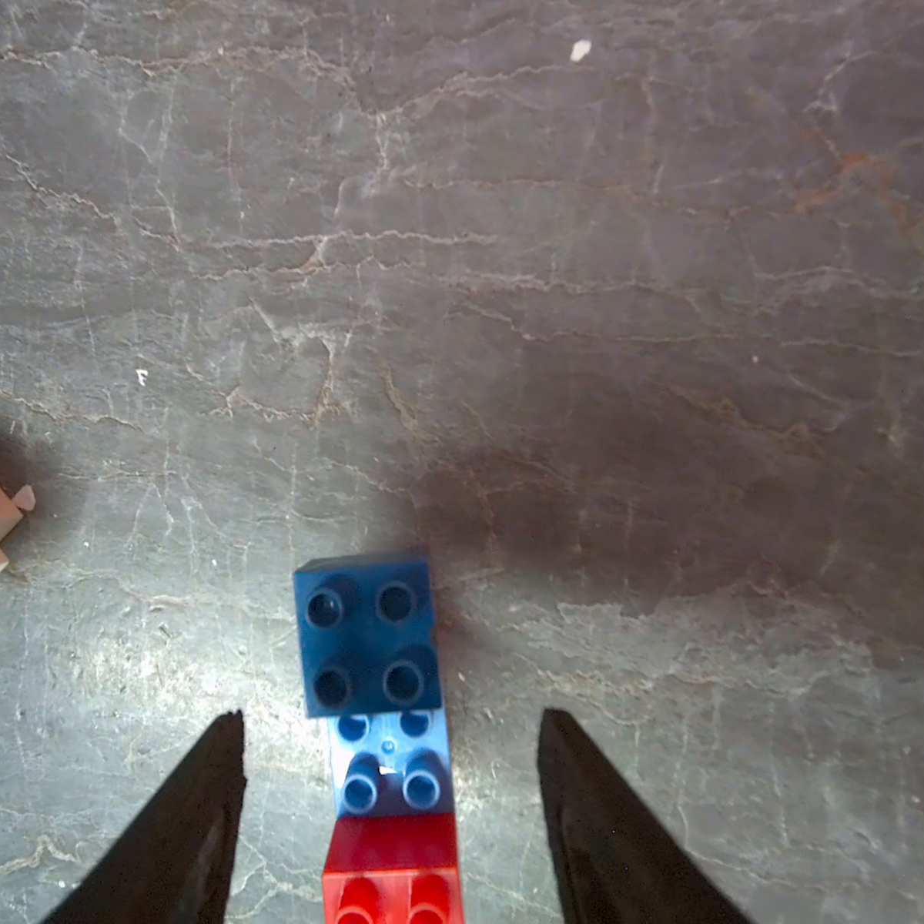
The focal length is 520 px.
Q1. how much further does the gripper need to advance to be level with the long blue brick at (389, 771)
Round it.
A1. About 2 cm.

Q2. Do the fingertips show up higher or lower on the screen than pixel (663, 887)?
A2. Higher.

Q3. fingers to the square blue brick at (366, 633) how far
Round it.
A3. Approximately 3 cm.

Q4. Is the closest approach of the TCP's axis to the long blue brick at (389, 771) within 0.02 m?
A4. Nope

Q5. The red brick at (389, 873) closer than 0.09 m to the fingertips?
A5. Yep

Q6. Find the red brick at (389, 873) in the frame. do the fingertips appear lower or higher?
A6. Higher.

